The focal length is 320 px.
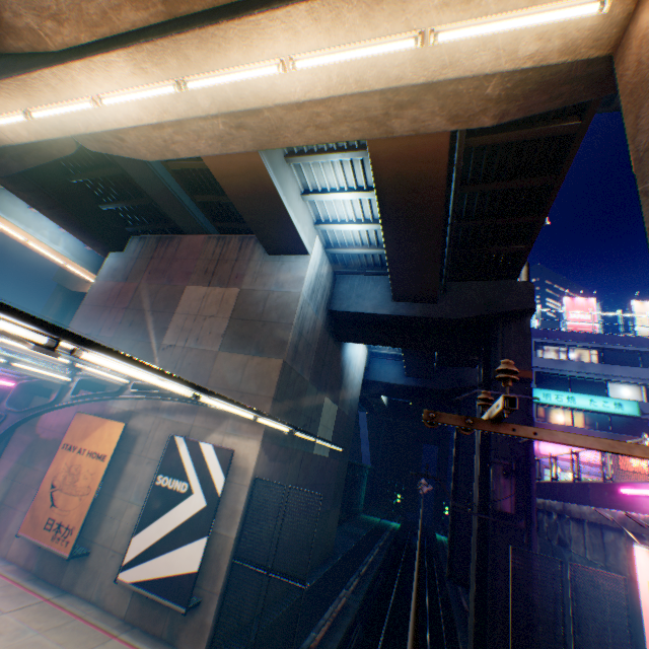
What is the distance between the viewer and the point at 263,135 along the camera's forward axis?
8266 mm

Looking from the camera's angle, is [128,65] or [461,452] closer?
[128,65]

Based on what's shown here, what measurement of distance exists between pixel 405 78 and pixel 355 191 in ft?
21.2

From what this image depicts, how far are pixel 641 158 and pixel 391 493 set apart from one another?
192 feet

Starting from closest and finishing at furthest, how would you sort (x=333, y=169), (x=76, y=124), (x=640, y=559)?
(x=640, y=559) → (x=76, y=124) → (x=333, y=169)

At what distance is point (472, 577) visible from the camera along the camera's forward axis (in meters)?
12.9

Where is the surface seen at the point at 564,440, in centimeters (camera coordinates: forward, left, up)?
(241, -178, -86)

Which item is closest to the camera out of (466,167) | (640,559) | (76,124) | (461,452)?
(640,559)

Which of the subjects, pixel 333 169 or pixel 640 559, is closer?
pixel 640 559

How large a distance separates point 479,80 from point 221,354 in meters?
11.8

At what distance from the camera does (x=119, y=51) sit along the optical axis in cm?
647

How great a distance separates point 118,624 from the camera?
9891 mm

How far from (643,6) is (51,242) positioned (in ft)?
83.7

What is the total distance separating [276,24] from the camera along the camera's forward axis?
550cm

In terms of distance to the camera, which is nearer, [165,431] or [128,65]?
[128,65]

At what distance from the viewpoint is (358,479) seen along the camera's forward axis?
40625mm

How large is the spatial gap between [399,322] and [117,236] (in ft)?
51.9

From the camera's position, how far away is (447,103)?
6660 mm

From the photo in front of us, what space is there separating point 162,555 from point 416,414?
39125 mm

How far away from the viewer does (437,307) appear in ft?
51.3

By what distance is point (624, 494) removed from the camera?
8859 millimetres

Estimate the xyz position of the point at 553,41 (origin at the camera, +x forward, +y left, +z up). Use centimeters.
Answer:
(494, -348, 432)

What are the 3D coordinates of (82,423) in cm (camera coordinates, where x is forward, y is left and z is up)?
(1276, 951, -389)
